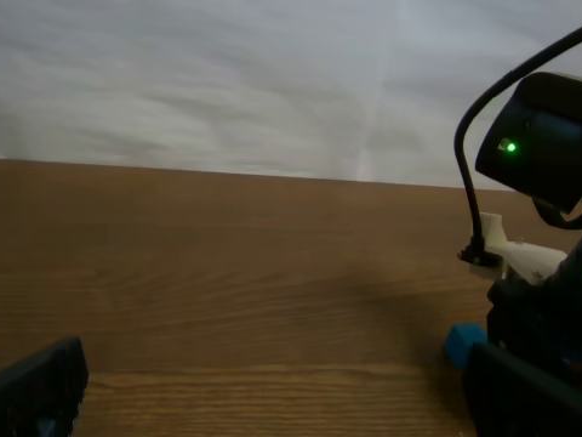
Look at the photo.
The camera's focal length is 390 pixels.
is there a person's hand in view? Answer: No, none visible.
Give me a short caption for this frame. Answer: A robot's wrist camera view of a wooden tabletop with a blue block and dark equipment at the right.
Need to know the nearer one: the point at (40, 255) or the point at (58, 33). Answer: Pretty sure it's the point at (40, 255).
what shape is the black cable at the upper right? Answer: It's a long, thin curve that arcs over and then runs downward.
Find how much deeper the pale wall at (195, 73) is than the point at (570, 107) in this image. Answer: Roughly 35 cm.
